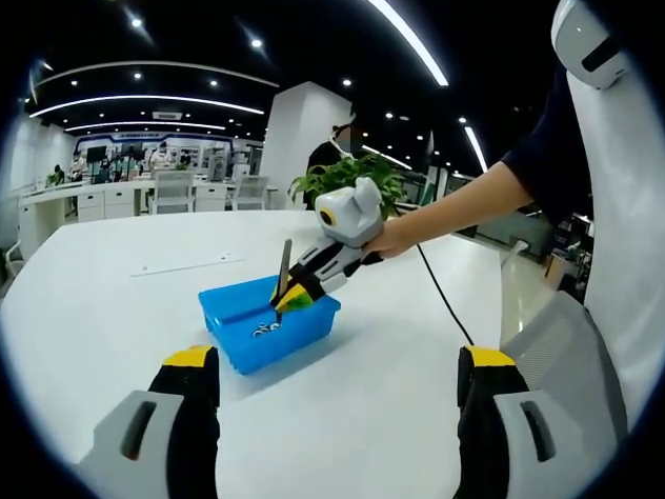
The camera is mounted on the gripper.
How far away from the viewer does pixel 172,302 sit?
approximately 292 millimetres
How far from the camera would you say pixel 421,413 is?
approximately 188 millimetres
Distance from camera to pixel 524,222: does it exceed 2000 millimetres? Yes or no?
yes
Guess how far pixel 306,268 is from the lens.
approximately 306 millimetres
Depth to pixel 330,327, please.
approximately 315 millimetres
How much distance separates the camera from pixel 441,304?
approximately 461 millimetres
